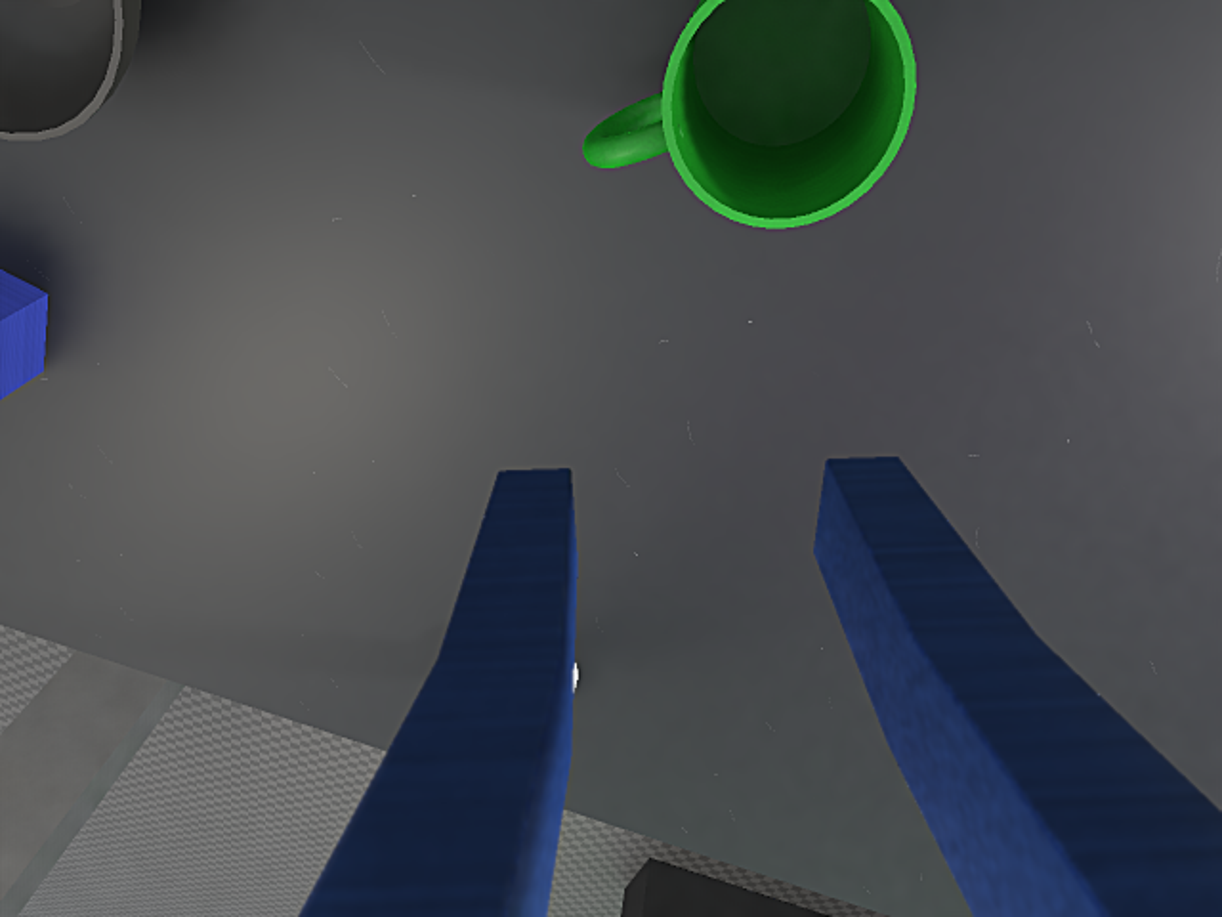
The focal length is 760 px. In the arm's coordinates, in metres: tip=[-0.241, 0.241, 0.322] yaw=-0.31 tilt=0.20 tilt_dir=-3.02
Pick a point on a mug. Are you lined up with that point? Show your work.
Mug: at (774, 107)
Spot straight below the gripper: (744, 78)
Error right in the image ≈ 0.013 m
Error up in the image ≈ -0.012 m
Image right, in the arm's axes = (cos(yaw), sin(yaw)) = (cos(-0.31), sin(-0.31)) = (0.952, -0.305)
Image up, in the arm's axes = (-sin(yaw), cos(yaw)) = (0.305, 0.952)
Move = error right × image right + error up × image up = 0.013 × (0.952, -0.305) + (-0.012) × (0.305, 0.952) = (0.009, -0.015) m
Goal = tip + move = (-0.241, 0.241) + (0.009, -0.015) = (-0.232, 0.226) m
Length of the move = √(0.009² + (-0.015)²) = 0.017 m
Lined up (within 0.02 m)? 0.017 < 0.02, so yes
